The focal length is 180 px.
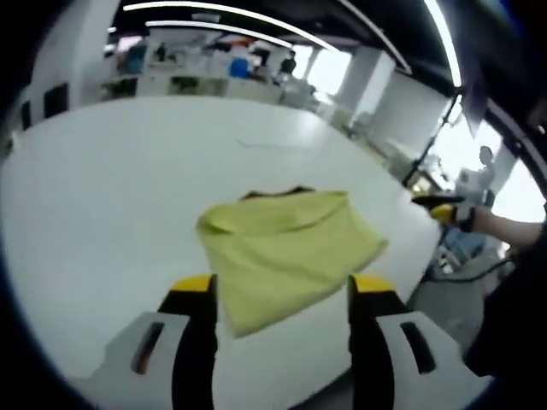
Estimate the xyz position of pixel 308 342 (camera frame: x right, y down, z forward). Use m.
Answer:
(0.038, 0.189, 0.184)

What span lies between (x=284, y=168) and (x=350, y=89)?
15.002ft

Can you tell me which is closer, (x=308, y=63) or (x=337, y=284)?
(x=337, y=284)

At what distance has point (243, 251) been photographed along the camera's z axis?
254 millimetres

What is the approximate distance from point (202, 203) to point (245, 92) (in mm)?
2299

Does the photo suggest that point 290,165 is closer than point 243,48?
Yes

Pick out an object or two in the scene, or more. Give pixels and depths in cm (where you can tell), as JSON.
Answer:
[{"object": "yellow garment", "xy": [286, 248], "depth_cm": 28.5}, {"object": "white table", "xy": [102, 171]}]

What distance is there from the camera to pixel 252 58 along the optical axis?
12.836 ft

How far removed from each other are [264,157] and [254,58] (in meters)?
5.197

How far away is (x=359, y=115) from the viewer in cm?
365.1

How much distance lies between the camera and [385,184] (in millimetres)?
684

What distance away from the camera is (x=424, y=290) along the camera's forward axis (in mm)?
292

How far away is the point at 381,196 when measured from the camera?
57.8 centimetres

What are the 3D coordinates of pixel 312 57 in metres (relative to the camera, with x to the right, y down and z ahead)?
(1.020, -4.570, 4.448)

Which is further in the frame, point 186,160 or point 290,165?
point 290,165

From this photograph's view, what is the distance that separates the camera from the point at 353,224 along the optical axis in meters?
0.389

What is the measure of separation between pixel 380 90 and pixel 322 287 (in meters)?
5.070

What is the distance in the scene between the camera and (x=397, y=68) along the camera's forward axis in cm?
318.7
